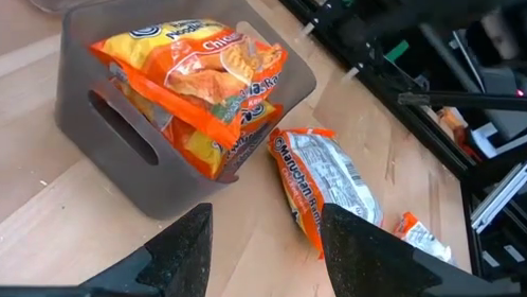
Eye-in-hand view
### Is the dark grey bin at [121, 163] found on the right side of the jaws from the camera's view? Write 1 for yes and 0 for no.
0

### How far from the camera would you say the dark grey bin at [121, 163] is? [cm] Round it.
22 centimetres

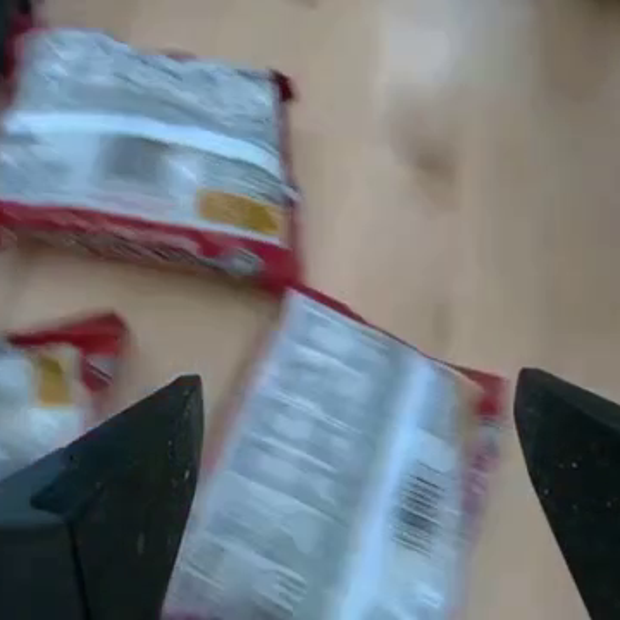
### How far from the camera would you say the red-white packet at [341, 474] is? [cm] Round it.
19 centimetres

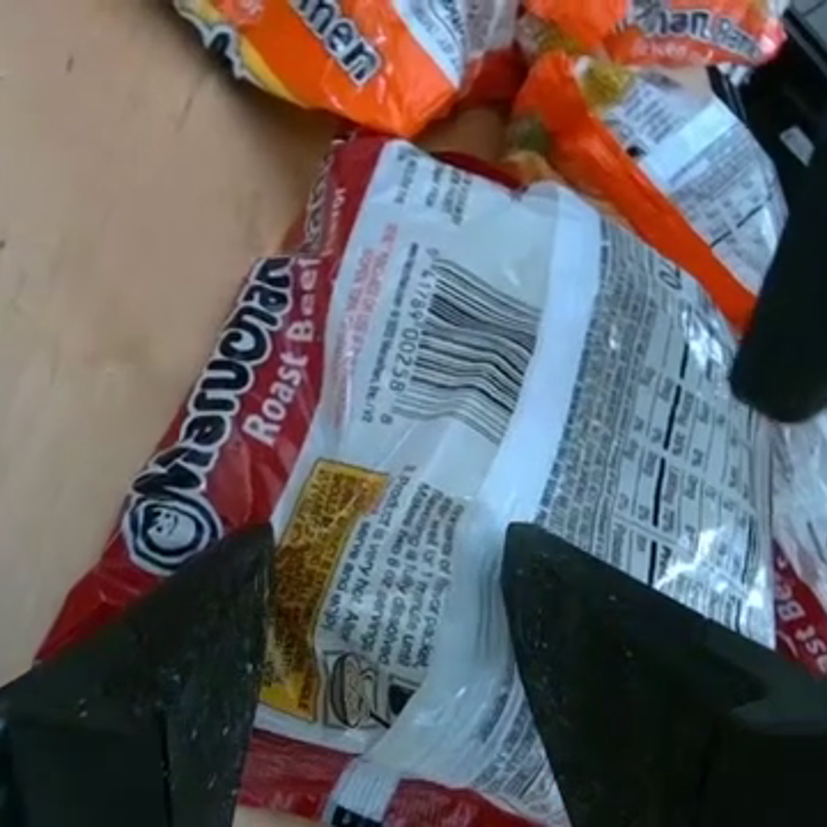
### How far from the camera would you say the red-and-white roast beef packet at [495, 460] is? [cm] Round it.
12 centimetres

